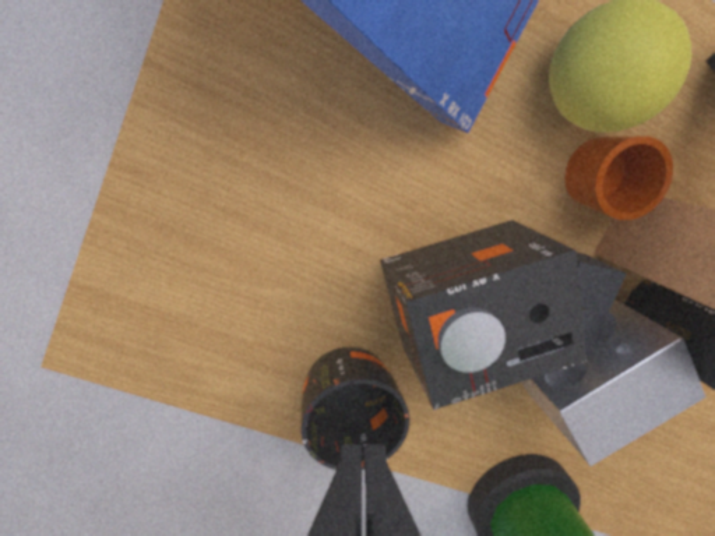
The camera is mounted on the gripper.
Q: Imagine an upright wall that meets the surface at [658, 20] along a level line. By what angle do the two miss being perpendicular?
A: 35 deg
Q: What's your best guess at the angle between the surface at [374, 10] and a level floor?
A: 46 deg
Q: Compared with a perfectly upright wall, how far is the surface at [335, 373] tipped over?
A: 2 deg
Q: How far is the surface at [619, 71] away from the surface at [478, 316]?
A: 5 inches
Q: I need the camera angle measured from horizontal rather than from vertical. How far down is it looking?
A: 69 deg
